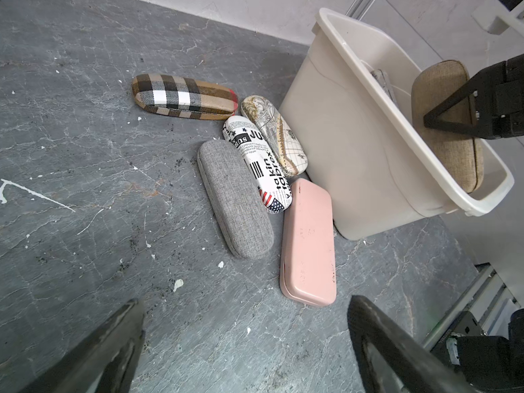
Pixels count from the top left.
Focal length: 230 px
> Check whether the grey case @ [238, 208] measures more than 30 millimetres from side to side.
Yes.
